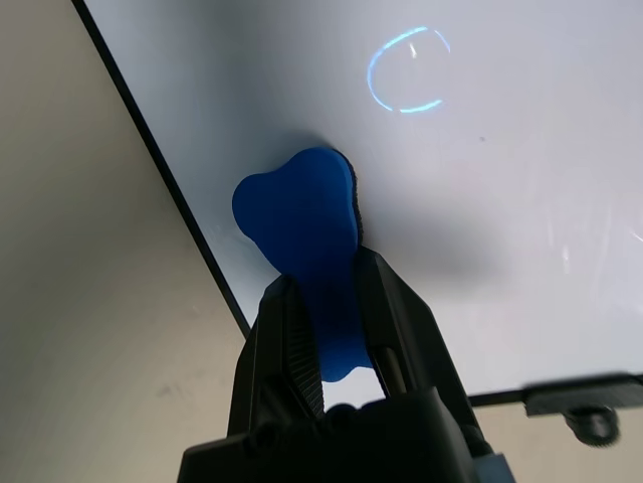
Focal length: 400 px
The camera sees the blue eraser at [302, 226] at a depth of 4.8 inches.
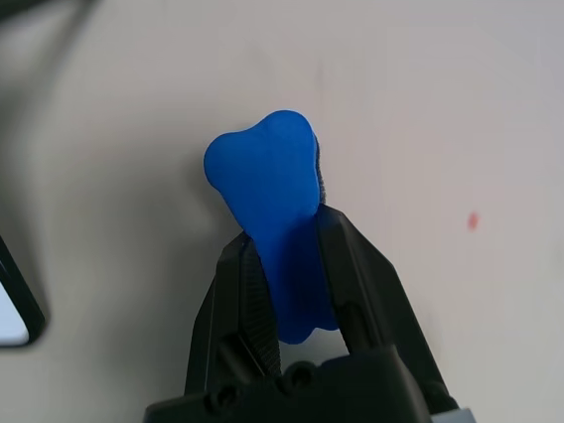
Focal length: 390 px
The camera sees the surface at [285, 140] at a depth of 4.7 inches.
